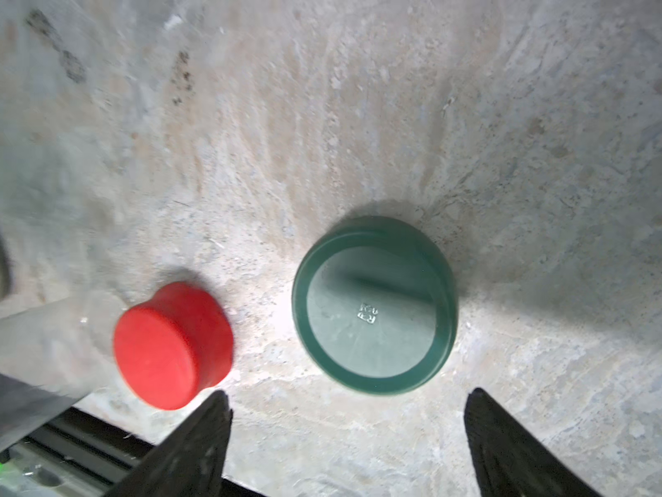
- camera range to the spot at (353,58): 13.0 centimeters
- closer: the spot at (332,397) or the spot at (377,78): The spot at (377,78)
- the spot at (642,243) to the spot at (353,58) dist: 14.5 centimeters
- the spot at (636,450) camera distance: 12.6 centimeters
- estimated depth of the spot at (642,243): 11.0 centimeters
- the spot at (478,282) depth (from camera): 13.3 centimeters
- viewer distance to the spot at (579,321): 12.3 centimeters
